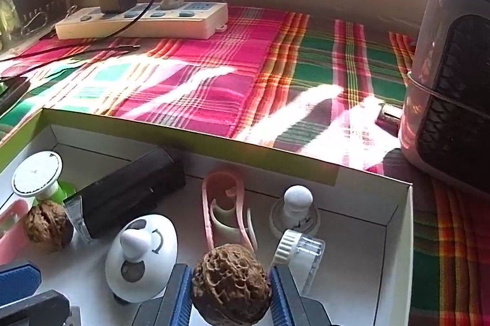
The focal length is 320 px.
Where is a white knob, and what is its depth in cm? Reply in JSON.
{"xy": [135, 242], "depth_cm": 13.3}
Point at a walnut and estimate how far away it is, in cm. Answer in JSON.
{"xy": [230, 286], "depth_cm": 10.2}
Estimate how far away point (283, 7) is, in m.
0.425
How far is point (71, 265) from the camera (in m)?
0.154
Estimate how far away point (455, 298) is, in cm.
13.0
